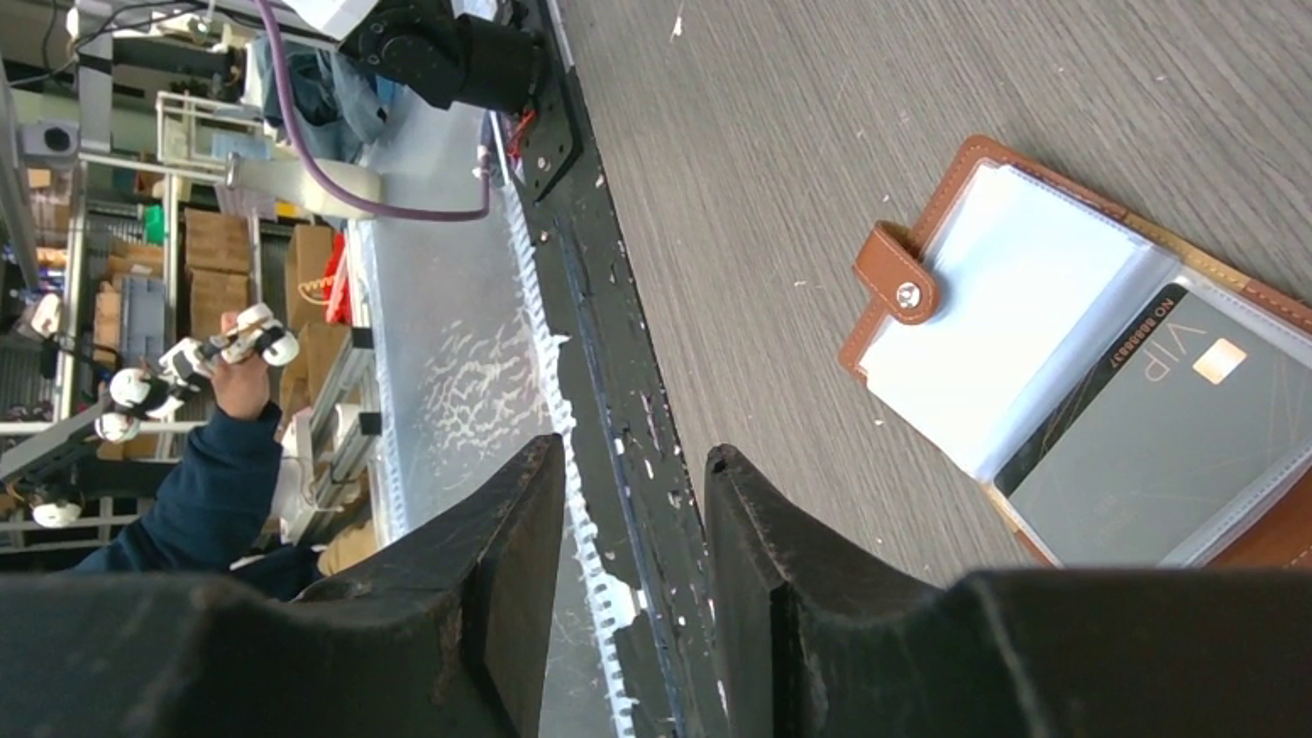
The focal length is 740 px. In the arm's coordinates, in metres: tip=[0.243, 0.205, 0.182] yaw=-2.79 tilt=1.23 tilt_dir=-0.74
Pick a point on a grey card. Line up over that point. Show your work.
Grey card: at (1211, 408)
Where the gripper would land: (1011, 457)
Error right in the image ≈ 0.060 m
Error up in the image ≈ 0.013 m
Image right, in the arm's axes = (cos(yaw), sin(yaw)) = (cos(-2.79), sin(-2.79)) = (-0.939, -0.344)
Image up, in the arm's axes = (-sin(yaw), cos(yaw)) = (0.344, -0.939)
Move = error right × image right + error up × image up = 0.060 × (-0.939, -0.344) + 0.013 × (0.344, -0.939) = (-0.052, -0.033) m
Target = tip + move = (0.243, 0.205) + (-0.052, -0.033) = (0.191, 0.172) m
Distance to move = √((-0.052)² + (-0.033)²) = 0.062 m
Lined up already (within 0.02 m)? 0.062 ≥ 0.02, so no
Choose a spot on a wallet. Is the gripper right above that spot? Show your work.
Wallet: at (1111, 405)
Where the gripper would land: (1011, 457)
Error right in the image ≈ 0.033 m
Error up in the image ≈ 0.015 m
Image right, in the arm's axes = (cos(yaw), sin(yaw)) = (cos(-2.79), sin(-2.79)) = (-0.939, -0.344)
Image up, in the arm's axes = (-sin(yaw), cos(yaw)) = (0.344, -0.939)
Move = error right × image right + error up × image up = 0.033 × (-0.939, -0.344) + 0.015 × (0.344, -0.939) = (-0.026, -0.025) m
Target = tip + move = (0.243, 0.205) + (-0.026, -0.025) = (0.217, 0.180) m
Distance to move = √((-0.026)² + (-0.025)²) = 0.036 m
Lined up (within 0.02 m)? 0.036 ≥ 0.02, so no
